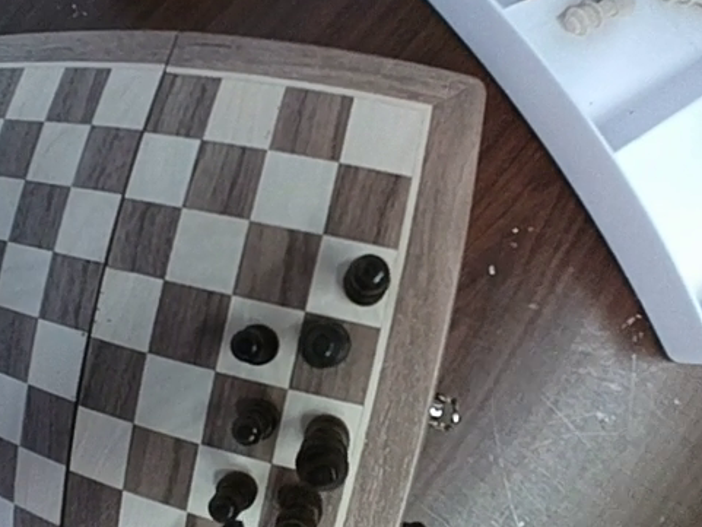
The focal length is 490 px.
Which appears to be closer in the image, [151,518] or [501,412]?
[151,518]

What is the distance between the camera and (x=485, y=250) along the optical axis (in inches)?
8.48

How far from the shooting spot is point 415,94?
0.201 meters

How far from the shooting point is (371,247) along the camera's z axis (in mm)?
192

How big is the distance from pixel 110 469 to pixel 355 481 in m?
0.104

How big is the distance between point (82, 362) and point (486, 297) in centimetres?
17.8

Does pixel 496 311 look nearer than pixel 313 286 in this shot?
No

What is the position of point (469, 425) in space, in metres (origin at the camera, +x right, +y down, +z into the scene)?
(0.053, 0.070, 0.204)

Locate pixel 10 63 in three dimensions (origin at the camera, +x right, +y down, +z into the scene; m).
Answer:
(-0.183, -0.113, 0.210)

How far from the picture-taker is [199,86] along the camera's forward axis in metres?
0.202

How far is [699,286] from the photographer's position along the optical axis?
207 mm

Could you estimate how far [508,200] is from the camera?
0.718 ft

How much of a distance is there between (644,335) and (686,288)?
0.048m

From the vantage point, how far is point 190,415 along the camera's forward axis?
0.595ft

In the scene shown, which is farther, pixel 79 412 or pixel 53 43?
pixel 53 43

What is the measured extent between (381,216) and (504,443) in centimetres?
11.3

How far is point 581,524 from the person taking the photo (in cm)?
19.5

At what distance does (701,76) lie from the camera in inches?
8.82

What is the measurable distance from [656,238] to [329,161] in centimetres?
13.8

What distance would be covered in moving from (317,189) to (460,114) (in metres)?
0.069

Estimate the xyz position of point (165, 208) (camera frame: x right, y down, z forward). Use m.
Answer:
(-0.077, -0.024, 0.194)
